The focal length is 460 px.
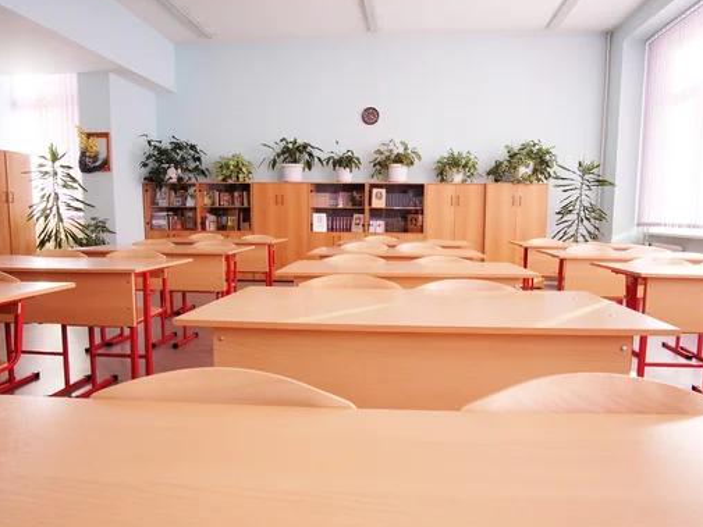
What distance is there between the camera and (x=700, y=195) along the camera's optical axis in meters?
4.72

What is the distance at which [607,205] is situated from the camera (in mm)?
6297

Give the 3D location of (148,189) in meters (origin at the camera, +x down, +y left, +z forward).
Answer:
(-1.10, 3.02, 6.96)

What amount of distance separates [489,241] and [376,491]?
6.13 m

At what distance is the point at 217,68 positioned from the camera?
7.12 meters

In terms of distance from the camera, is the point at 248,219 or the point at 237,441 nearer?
the point at 237,441

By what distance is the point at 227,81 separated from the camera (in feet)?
23.4

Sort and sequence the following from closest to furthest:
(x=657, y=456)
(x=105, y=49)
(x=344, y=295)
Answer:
1. (x=657, y=456)
2. (x=344, y=295)
3. (x=105, y=49)

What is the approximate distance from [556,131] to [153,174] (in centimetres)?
586

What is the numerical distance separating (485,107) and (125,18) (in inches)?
194

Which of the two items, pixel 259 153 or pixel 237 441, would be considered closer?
pixel 237 441

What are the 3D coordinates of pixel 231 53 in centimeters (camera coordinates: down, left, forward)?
(-322, 182, 708)

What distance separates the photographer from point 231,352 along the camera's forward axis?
5.00 feet

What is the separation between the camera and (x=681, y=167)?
506 centimetres

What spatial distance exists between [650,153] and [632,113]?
689 millimetres

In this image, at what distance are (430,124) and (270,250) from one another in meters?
3.39

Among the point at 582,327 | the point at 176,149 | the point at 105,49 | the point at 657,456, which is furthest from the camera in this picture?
the point at 176,149

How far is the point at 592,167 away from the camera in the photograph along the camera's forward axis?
5648mm

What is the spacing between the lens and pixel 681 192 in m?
5.06

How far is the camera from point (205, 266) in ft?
12.5

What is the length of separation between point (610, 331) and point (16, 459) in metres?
1.42

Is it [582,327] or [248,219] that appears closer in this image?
[582,327]

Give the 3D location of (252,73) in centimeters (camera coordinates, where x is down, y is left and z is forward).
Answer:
(-292, 150, 706)
